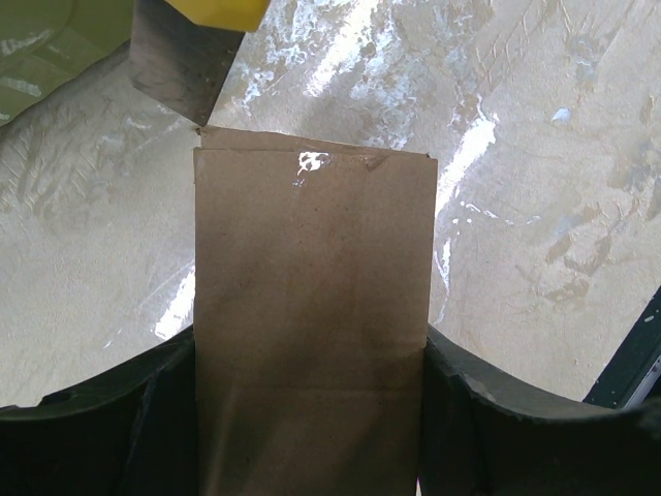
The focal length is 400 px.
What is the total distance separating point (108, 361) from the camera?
0.695 ft

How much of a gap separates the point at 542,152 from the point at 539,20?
0.225ft

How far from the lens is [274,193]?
9.9 centimetres

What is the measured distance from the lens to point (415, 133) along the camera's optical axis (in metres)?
0.211

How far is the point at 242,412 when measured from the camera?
4.17 inches

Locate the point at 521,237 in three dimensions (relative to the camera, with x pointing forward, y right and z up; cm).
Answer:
(22.3, 10.2, 0.8)

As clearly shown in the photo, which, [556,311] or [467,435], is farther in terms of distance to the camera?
[556,311]

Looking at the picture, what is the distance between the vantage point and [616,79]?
21.7 centimetres

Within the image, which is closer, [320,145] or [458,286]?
[320,145]

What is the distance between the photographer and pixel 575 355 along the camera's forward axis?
234 mm

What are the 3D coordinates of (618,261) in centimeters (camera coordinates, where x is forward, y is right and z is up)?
(23.0, 16.2, -0.6)

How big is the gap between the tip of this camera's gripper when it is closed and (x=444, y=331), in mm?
105

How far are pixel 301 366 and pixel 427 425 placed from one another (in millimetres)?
36

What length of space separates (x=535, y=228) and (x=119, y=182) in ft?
0.731

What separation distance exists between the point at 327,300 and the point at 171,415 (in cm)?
4.5

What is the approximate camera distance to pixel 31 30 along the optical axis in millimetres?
127

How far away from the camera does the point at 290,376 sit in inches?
4.14

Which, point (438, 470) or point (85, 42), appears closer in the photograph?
point (438, 470)

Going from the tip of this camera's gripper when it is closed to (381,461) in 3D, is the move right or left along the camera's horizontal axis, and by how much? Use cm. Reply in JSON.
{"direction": "right", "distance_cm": 2.0}

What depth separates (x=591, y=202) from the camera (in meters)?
0.224

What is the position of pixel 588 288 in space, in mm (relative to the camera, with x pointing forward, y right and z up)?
(230, 145, -22)

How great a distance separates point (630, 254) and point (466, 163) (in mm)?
112

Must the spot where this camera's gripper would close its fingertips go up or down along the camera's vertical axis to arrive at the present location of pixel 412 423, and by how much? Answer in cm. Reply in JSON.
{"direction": "down", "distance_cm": 2.2}

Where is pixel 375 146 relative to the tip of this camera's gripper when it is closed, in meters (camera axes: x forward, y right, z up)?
(0.062, 0.028, 0.079)

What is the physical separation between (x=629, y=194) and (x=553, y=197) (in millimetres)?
46

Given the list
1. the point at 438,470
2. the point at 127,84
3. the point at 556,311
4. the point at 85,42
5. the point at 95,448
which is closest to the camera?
the point at 95,448

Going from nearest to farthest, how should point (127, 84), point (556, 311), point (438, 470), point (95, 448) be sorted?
point (95, 448)
point (438, 470)
point (127, 84)
point (556, 311)
